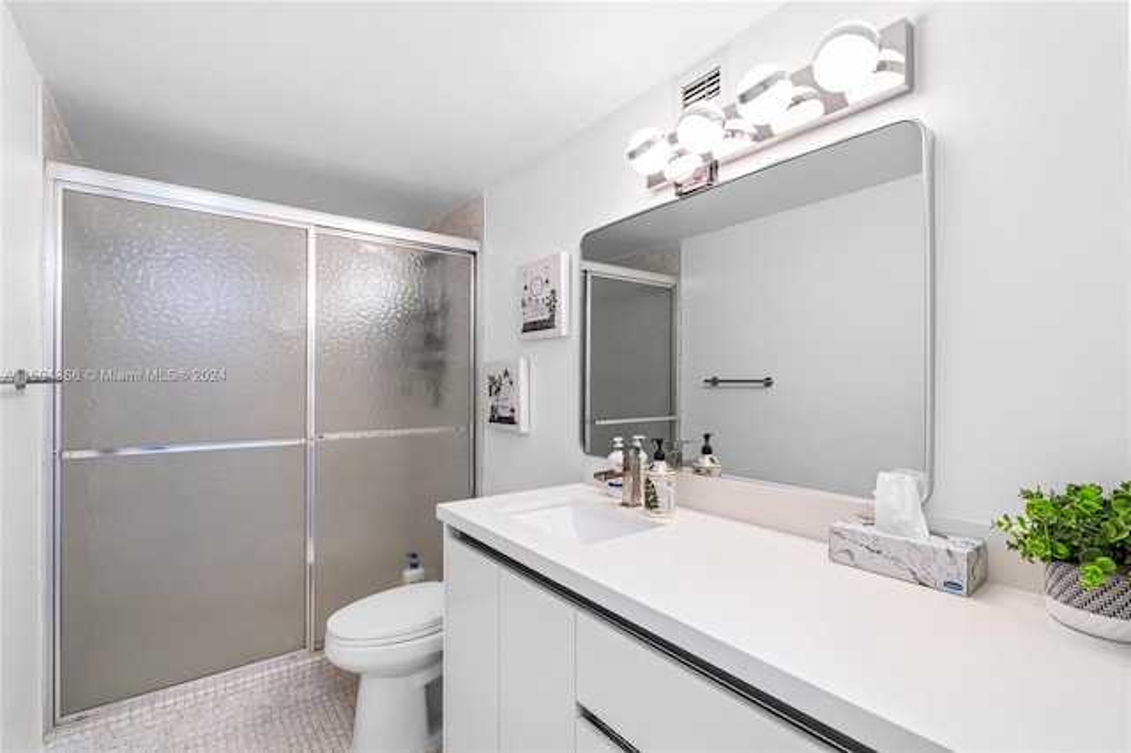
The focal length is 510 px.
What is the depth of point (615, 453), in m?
1.696
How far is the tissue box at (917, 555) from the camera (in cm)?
93.5
